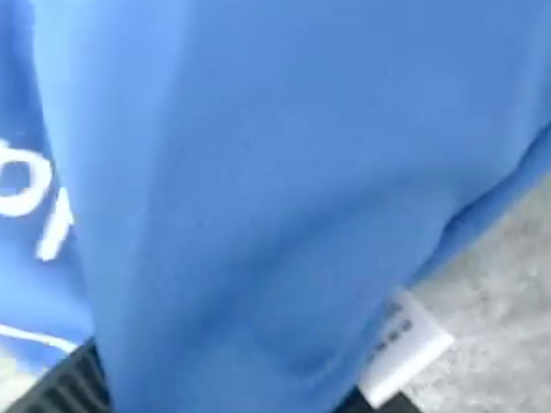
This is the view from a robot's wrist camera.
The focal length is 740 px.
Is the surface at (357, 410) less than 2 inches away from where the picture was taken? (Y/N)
N

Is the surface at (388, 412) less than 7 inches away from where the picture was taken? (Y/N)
Y

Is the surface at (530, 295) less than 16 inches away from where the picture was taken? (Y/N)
Y

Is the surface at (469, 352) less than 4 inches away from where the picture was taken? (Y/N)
N

